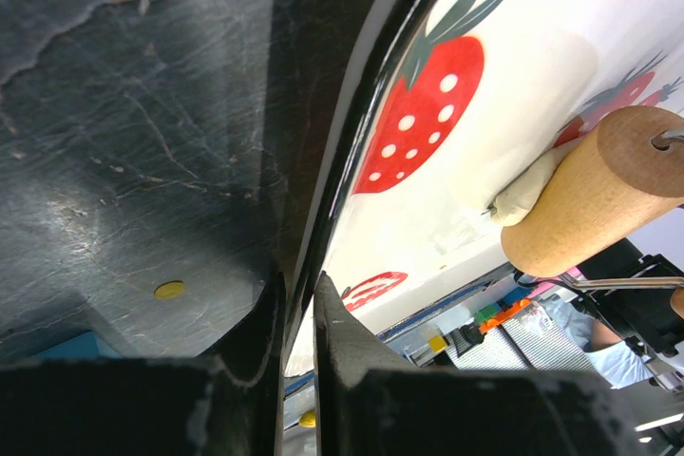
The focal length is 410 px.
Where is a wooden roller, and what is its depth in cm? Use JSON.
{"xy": [620, 180], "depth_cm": 14.7}
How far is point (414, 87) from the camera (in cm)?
9.1
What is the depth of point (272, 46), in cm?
6.6
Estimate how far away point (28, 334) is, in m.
0.099
